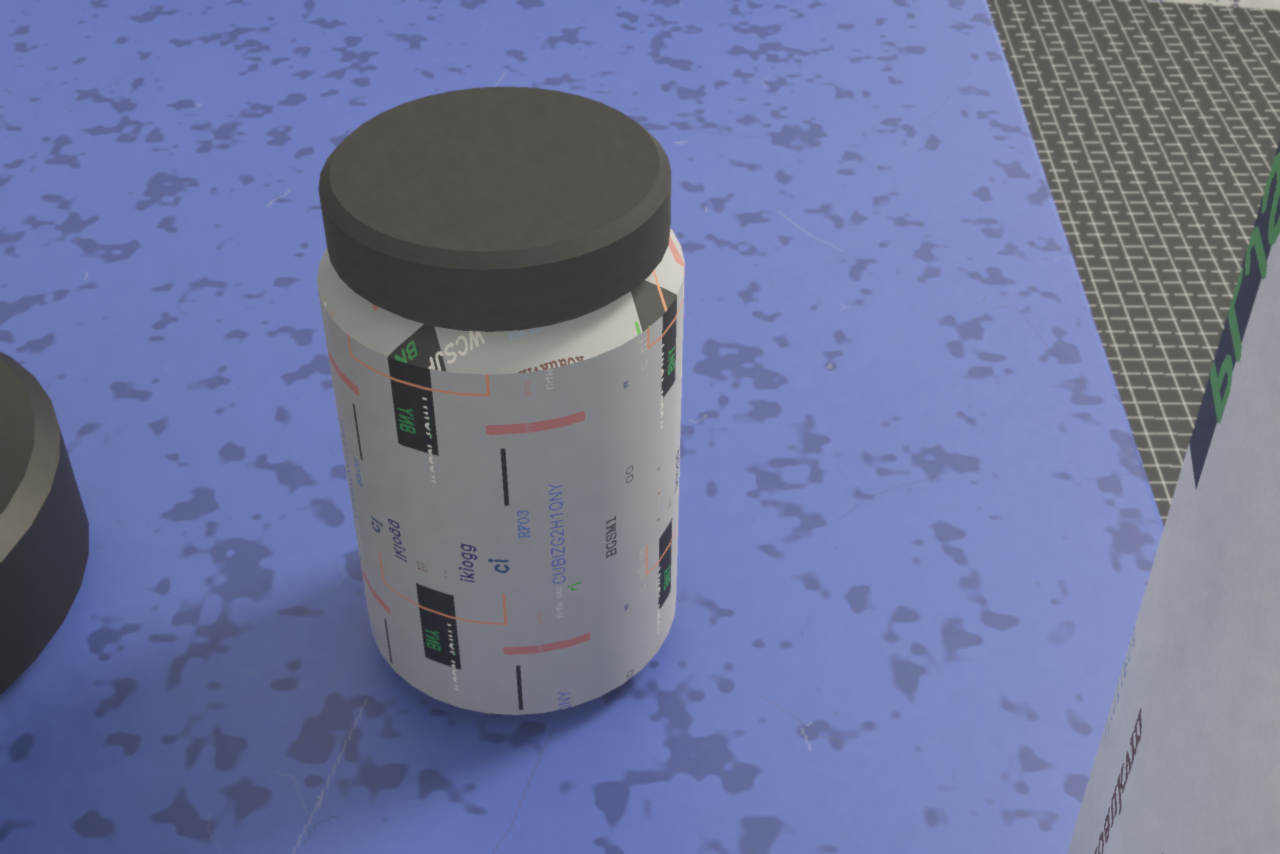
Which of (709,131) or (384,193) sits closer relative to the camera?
(384,193)

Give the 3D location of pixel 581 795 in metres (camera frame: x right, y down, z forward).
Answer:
(-0.011, 0.069, 0.287)

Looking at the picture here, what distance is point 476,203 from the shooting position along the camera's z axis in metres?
0.244

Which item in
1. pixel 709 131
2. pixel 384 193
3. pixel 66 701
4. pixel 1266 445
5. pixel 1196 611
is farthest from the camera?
pixel 709 131

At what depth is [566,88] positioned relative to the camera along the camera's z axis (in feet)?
1.667

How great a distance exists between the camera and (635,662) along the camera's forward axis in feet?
0.984

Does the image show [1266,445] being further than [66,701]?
No

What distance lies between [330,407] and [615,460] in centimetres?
13.5

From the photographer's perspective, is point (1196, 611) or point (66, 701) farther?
point (66, 701)

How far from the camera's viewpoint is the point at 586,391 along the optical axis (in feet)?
0.818

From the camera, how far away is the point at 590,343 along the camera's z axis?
0.246 meters

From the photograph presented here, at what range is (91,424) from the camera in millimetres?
371

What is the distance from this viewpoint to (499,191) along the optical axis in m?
0.247

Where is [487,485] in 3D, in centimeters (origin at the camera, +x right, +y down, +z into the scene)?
(-2.6, 1.0, 25.7)

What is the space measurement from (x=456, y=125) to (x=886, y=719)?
140 millimetres

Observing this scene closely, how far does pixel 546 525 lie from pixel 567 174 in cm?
6.0

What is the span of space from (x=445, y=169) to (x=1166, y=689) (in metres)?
0.137

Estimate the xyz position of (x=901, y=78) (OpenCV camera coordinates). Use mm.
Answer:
(87, -117, 514)

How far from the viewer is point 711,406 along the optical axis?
37.7 cm

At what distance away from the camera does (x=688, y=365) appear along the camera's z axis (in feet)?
1.280

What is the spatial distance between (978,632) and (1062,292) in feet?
0.436

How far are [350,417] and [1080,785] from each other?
0.497 ft

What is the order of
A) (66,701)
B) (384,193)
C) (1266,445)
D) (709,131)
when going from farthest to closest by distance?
(709,131) → (66,701) → (384,193) → (1266,445)
